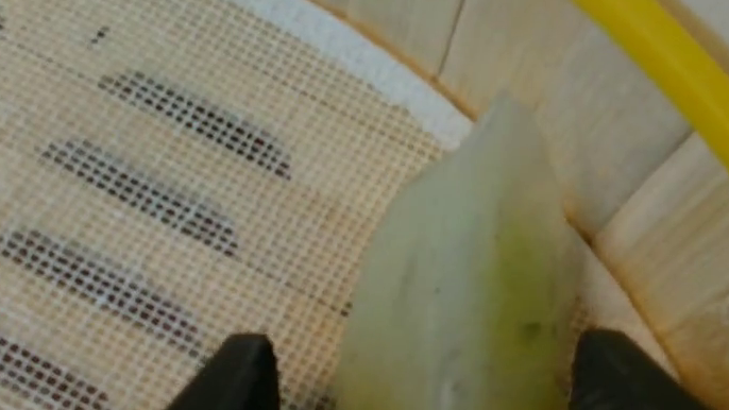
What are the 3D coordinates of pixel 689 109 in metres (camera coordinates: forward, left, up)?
(0.109, -0.037, 0.011)

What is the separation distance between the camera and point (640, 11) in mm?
111

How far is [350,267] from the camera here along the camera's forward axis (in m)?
0.127

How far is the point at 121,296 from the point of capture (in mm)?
123

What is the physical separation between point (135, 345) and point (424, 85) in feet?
0.174

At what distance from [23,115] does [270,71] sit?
3.3cm

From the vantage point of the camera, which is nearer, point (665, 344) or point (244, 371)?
point (244, 371)

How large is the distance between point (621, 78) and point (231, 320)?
58mm

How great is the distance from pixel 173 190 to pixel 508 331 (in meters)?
0.048

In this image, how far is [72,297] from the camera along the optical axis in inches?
4.81

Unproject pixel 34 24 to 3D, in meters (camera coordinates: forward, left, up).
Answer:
(0.135, 0.046, 0.025)

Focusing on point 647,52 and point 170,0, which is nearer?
point 647,52

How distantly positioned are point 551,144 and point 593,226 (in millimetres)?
13

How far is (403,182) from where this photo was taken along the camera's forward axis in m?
0.131

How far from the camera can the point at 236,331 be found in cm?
12.2

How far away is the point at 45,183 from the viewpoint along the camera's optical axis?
0.127 m

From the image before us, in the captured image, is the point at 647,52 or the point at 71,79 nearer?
the point at 647,52

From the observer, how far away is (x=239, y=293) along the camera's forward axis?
0.406 ft

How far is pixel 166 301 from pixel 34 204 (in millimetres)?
22

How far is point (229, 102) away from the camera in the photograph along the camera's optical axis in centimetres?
13.4

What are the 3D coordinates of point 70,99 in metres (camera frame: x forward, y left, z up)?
(0.132, 0.040, 0.014)
